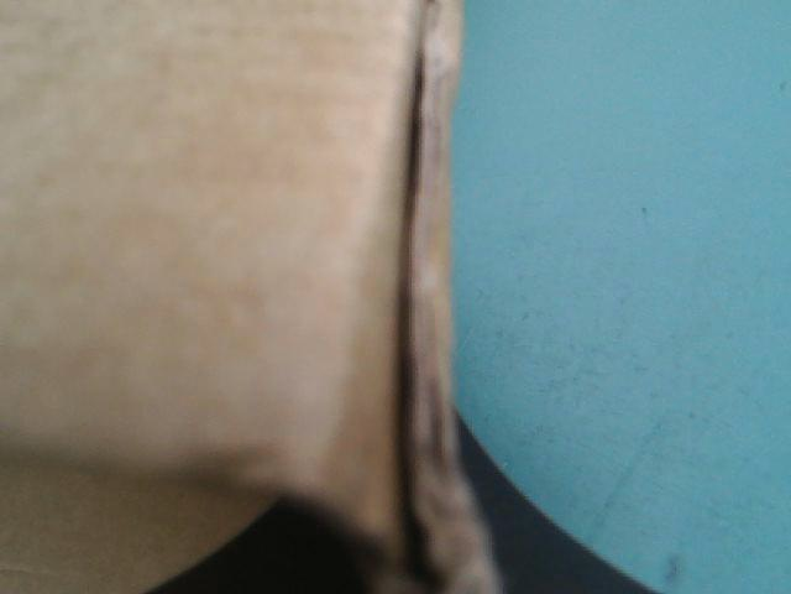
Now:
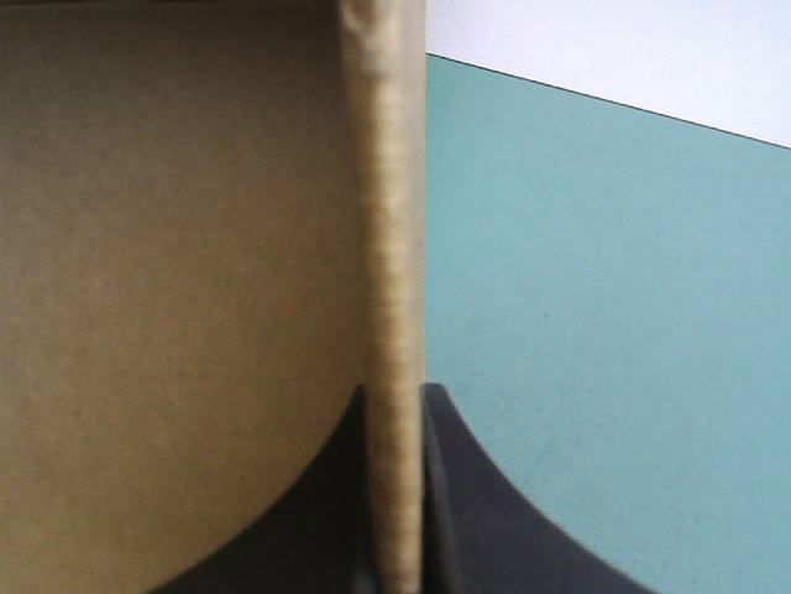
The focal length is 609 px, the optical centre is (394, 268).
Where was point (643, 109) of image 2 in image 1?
out of view
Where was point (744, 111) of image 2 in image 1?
out of view
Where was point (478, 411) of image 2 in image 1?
[536, 375]
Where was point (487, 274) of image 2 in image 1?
[545, 151]
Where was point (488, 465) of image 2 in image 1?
on the gripper
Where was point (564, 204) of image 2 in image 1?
[672, 26]
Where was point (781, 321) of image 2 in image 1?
out of view
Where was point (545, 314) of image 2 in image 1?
[644, 211]
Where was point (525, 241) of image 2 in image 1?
[608, 93]
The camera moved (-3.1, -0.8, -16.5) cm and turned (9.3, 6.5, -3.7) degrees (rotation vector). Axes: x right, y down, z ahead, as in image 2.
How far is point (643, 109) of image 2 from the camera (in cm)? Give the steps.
Match in image 1: out of view, so can't triangulate
Estimated depth: about 54.0 cm
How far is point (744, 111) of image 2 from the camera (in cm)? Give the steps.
Match in image 1: out of view, so can't triangulate
Estimated depth: about 53.8 cm
